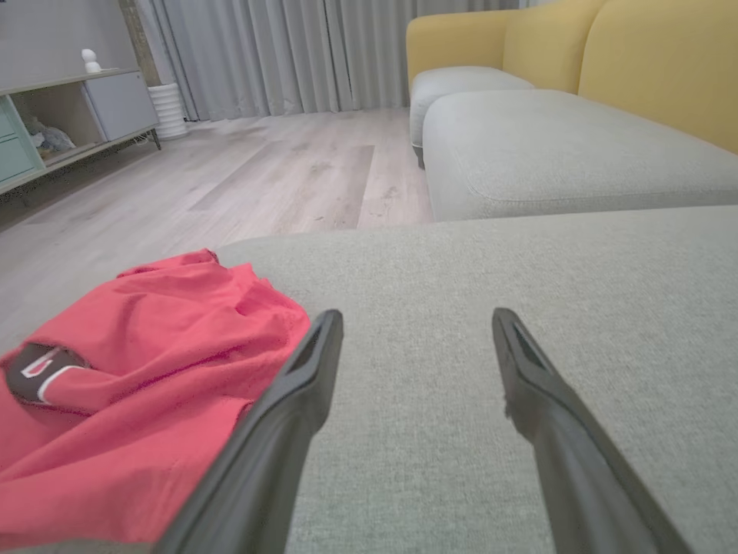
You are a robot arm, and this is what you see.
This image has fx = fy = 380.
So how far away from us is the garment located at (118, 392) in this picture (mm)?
From where the picture was taken, the garment located at (118, 392) is about 196 millimetres away.

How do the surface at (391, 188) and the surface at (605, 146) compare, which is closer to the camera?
In this photo, of the surface at (391, 188) and the surface at (605, 146), the one closer to the camera is the surface at (605, 146).

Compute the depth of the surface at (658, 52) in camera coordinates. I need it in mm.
The surface at (658, 52) lies at roughly 917 millimetres from the camera.

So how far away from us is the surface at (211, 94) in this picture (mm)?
From the look of it, the surface at (211, 94) is 3556 millimetres from the camera.

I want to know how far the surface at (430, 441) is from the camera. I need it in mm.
From the viewpoint of this photo, the surface at (430, 441) is 191 millimetres away.

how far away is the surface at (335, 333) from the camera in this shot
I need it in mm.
The surface at (335, 333) has a depth from the camera of 96 millimetres.

